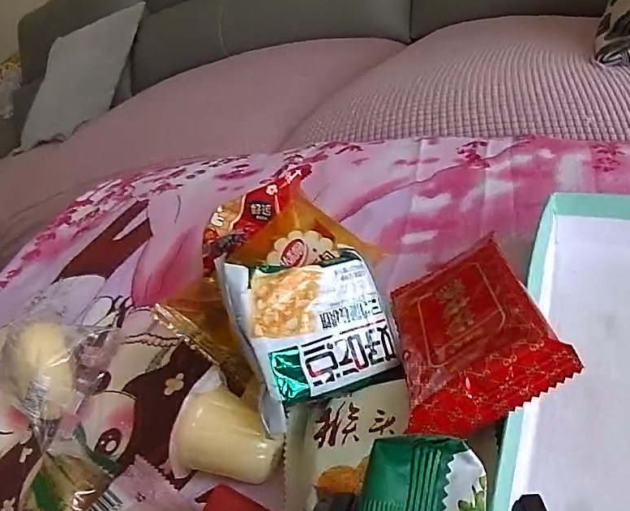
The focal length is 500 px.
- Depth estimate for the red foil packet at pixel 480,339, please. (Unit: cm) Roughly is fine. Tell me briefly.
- 16 cm or so.
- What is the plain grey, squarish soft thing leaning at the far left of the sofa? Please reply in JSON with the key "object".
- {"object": "cushion"}
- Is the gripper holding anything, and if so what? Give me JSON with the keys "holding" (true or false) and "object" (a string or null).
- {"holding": false, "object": null}
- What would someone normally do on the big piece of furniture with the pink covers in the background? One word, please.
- Sitting
